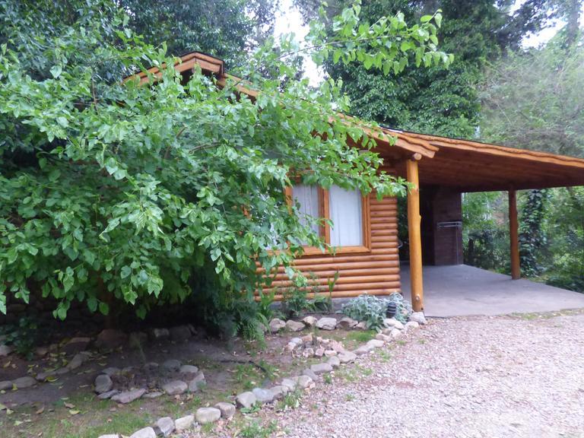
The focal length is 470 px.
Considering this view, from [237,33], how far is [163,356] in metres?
10.9

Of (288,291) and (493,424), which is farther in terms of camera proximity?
(288,291)

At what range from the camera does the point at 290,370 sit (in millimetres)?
5041

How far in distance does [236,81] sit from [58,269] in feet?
7.41

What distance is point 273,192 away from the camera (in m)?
4.38

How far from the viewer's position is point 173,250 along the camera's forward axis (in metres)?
3.26

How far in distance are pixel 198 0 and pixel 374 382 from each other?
11.0 meters

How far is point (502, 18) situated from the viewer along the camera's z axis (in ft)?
52.9

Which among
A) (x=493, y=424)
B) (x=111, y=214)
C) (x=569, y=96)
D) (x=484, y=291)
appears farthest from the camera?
(x=569, y=96)

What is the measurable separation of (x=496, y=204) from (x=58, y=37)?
58.7 ft

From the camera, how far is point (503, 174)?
9386mm

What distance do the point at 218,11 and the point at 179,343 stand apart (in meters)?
10.5

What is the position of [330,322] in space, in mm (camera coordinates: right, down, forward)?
(532, 1463, 6632)

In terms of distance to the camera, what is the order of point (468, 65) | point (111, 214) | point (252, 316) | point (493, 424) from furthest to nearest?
point (468, 65) → point (252, 316) → point (493, 424) → point (111, 214)

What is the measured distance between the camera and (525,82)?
1323cm

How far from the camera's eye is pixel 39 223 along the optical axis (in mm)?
3184

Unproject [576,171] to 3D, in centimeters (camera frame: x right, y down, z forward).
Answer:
(480, -81, 827)

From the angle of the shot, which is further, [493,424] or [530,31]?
[530,31]

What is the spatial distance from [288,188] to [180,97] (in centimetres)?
290

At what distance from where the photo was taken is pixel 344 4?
16294 mm

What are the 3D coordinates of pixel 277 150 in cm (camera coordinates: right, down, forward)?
(-13, -62, 421)

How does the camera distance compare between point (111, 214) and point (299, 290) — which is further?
point (299, 290)

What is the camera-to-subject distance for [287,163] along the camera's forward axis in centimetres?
428
